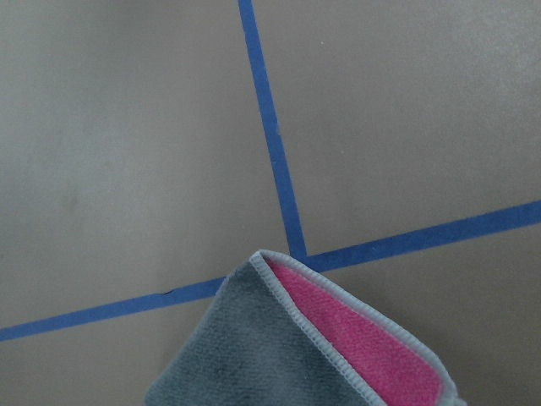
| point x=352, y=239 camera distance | 212 mm |
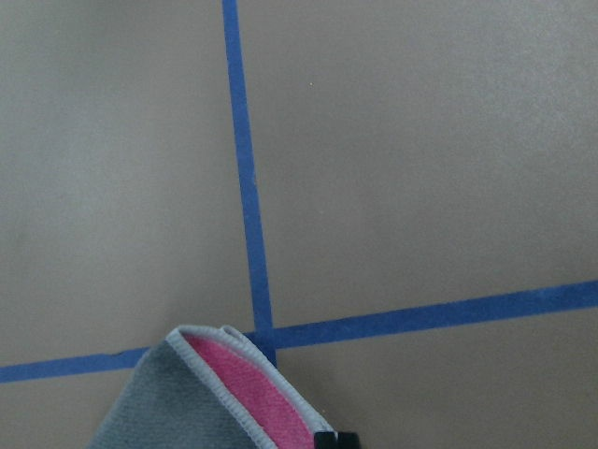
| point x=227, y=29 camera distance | 268 mm |
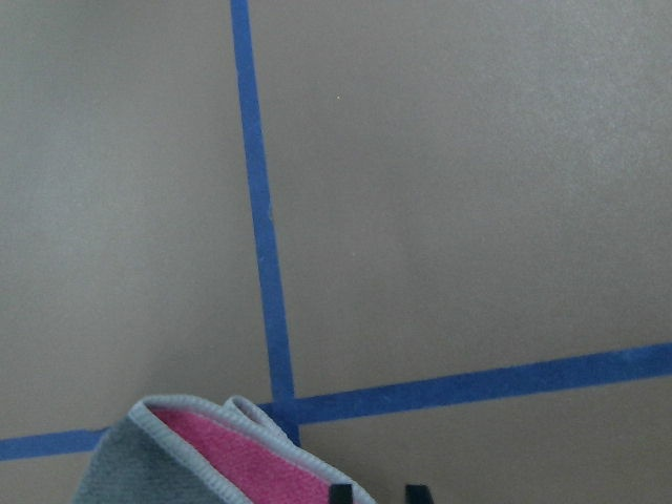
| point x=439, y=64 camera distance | 207 mm |
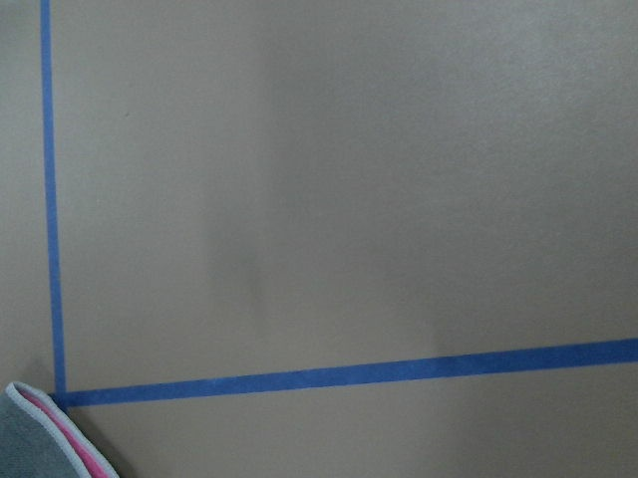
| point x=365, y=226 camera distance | 255 mm |
